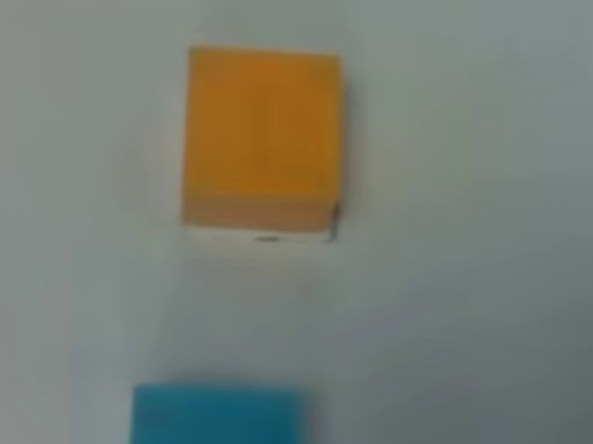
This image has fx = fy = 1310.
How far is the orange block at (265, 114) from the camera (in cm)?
36.5
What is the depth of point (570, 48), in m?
0.40
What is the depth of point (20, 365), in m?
0.35
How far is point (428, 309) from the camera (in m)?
0.37
